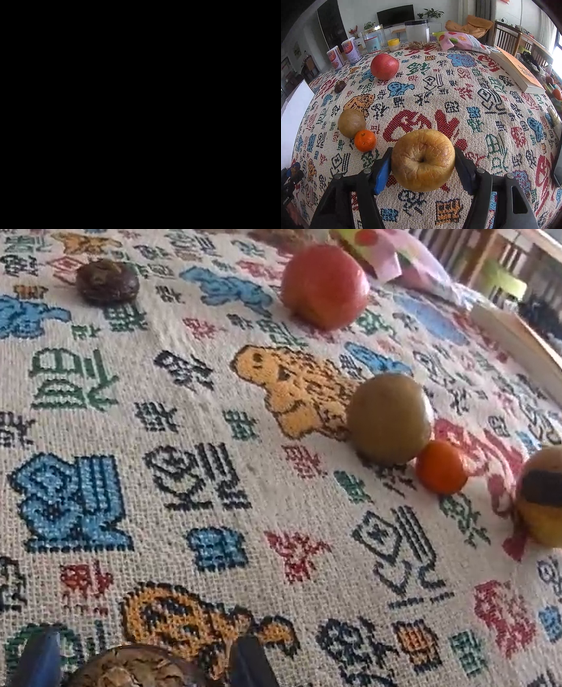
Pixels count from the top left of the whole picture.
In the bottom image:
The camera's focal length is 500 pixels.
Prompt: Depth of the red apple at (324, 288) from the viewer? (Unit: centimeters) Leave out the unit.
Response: 35.1

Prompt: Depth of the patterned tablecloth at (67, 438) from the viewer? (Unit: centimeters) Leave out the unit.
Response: 19.9

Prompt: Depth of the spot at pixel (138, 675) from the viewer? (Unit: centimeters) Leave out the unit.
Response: 8.9

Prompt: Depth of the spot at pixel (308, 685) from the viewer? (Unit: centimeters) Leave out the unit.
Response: 15.9

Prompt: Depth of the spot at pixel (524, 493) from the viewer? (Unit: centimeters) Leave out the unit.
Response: 28.3

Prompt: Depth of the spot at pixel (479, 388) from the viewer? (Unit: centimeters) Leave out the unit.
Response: 43.8

